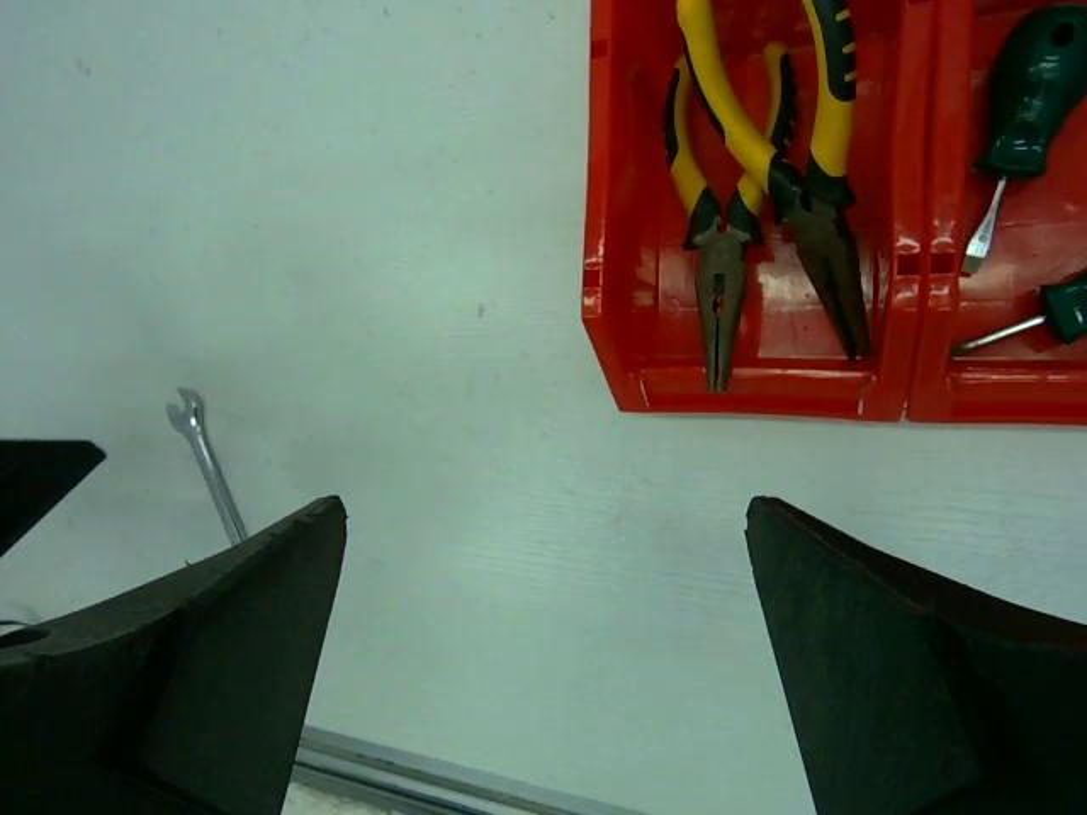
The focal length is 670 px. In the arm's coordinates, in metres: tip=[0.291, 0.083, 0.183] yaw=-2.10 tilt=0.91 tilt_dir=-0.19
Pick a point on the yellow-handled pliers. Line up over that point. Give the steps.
Yellow-handled pliers: pixel (748, 187)
Where the gripper would land: (701, 457)
Error right in the picture ≈ 0.028 m
Error up in the picture ≈ 0.117 m
Picture right, in the arm's axes = (cos(yaw), sin(yaw)) = (cos(-2.10), sin(-2.10)) = (-0.505, -0.863)
Picture up, in the arm's axes = (-sin(yaw), cos(yaw)) = (0.863, -0.505)
Move = error right · picture right + error up · picture up = 0.028 · (-0.505, -0.863) + 0.117 · (0.863, -0.505) = (0.087, -0.083) m
Target = tip + move = (0.291, 0.083) + (0.087, -0.083) = (0.378, 0.000) m
Length of the move = √(0.087² + (-0.083)²) = 0.120 m
Lined up before the move (within 0.02 m)? 0.120 ≥ 0.02, so no
